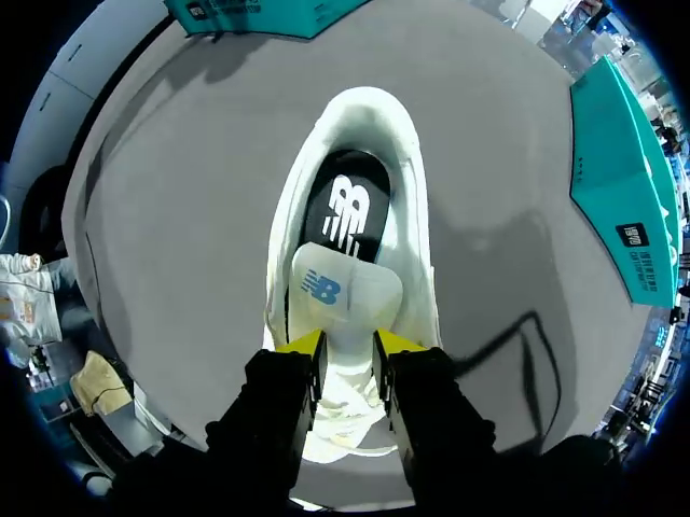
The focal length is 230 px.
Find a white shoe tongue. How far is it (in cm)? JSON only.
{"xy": [348, 296], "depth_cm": 11.2}
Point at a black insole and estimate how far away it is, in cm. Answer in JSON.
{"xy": [348, 201], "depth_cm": 16.2}
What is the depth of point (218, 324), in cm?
20.2
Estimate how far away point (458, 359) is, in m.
0.19
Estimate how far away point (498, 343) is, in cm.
18.8
